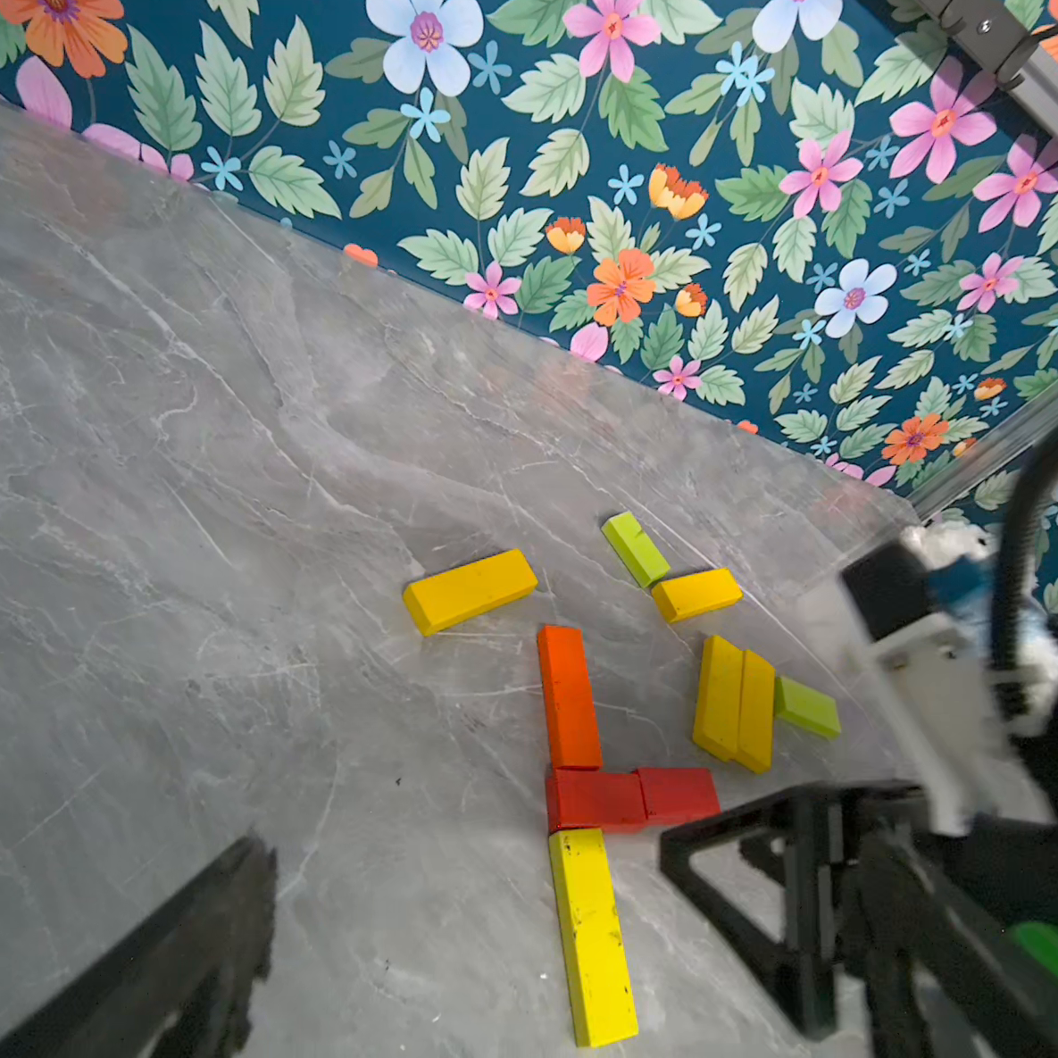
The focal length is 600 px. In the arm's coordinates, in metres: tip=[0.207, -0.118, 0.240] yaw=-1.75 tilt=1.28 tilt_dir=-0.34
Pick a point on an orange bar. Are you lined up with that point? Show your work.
Orange bar: at (573, 732)
Spot straight below the gripper: (294, 1035)
Gap right in the picture ~ 0.118 m
Gap up in the picture ~ 0.142 m
Picture right, in the arm's axes = (cos(yaw), sin(yaw)) = (cos(-1.75), sin(-1.75)) = (-0.178, -0.984)
Picture up, in the arm's axes = (-sin(yaw), cos(yaw)) = (0.984, -0.178)
Move = gap right * picture right + gap up * picture up = 0.118 * (-0.178, -0.984) + 0.142 * (0.984, -0.178) = (0.119, -0.141) m
Target = tip + move = (0.207, -0.118) + (0.119, -0.141) = (0.326, -0.259) m
Distance to move = sqrt(0.119**2 + (-0.141)**2) = 0.185 m
Lined up (within 0.02 m)? 0.185 >= 0.02, so no
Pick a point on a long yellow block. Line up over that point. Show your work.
Long yellow block: at (722, 658)
Spot straight below the gripper: (294, 1035)
Gap right in the picture ~ 0.249 m
Gap up in the picture ~ 0.230 m
Picture right, in the arm's axes = (cos(yaw), sin(yaw)) = (cos(-1.75), sin(-1.75)) = (-0.178, -0.984)
Picture up, in the arm's axes = (-sin(yaw), cos(yaw)) = (0.984, -0.178)
Move = gap right * picture right + gap up * picture up = 0.249 * (-0.178, -0.984) + 0.230 * (0.984, -0.178) = (0.182, -0.286) m
Target = tip + move = (0.207, -0.118) + (0.182, -0.286) = (0.389, -0.404) m
Distance to move = sqrt(0.182**2 + (-0.286)**2) = 0.339 m
Lined up before moving (within 0.02 m)? 0.339 >= 0.02, so no
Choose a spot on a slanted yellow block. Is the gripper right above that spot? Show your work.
Slanted yellow block: at (692, 595)
Spot straight below the gripper: (294, 1035)
Gap right in the picture ~ 0.226 m
Gap up in the picture ~ 0.280 m
Picture right, in the arm's axes = (cos(yaw), sin(yaw)) = (cos(-1.75), sin(-1.75)) = (-0.178, -0.984)
Picture up, in the arm's axes = (-sin(yaw), cos(yaw)) = (0.984, -0.178)
Move = gap right * picture right + gap up * picture up = 0.226 * (-0.178, -0.984) + 0.280 * (0.984, -0.178) = (0.235, -0.272) m
Target = tip + move = (0.207, -0.118) + (0.235, -0.272) = (0.442, -0.390) m
Distance to move = sqrt(0.235**2 + (-0.272)**2) = 0.359 m
Lined up (within 0.02 m)? 0.359 >= 0.02, so no
